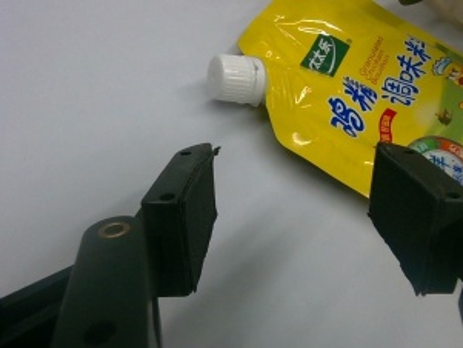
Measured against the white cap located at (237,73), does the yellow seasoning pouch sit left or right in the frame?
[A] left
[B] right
B
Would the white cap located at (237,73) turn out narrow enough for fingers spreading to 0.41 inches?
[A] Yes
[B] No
B
